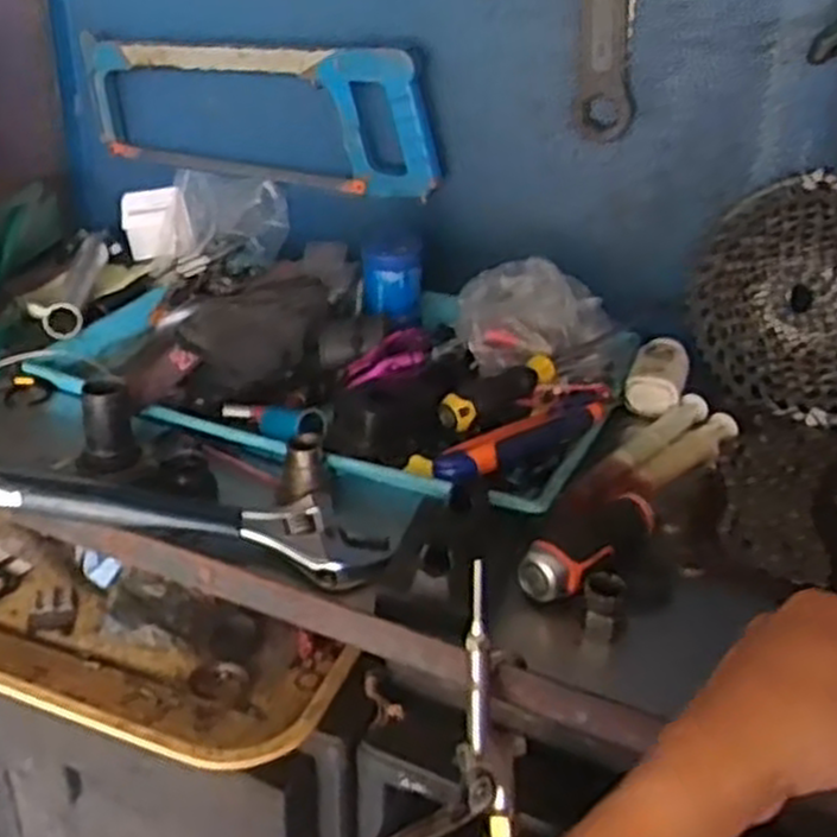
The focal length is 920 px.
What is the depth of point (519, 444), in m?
0.64
